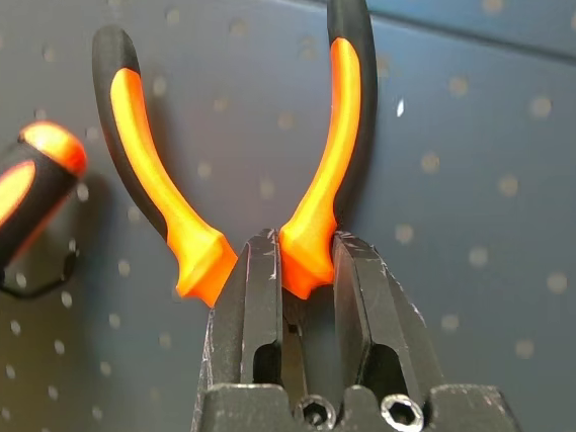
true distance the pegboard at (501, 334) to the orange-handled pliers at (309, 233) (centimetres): 7.9
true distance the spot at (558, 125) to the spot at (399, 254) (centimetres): 6.3
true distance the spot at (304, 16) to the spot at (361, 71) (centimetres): 3.5
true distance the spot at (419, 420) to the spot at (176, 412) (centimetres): 14.6
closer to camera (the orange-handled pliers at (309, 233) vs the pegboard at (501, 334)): orange-handled pliers
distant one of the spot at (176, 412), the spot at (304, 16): spot at (176, 412)
